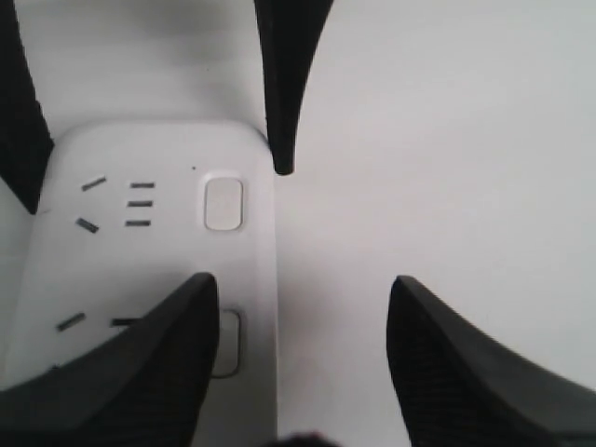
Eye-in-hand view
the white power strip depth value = 136 mm
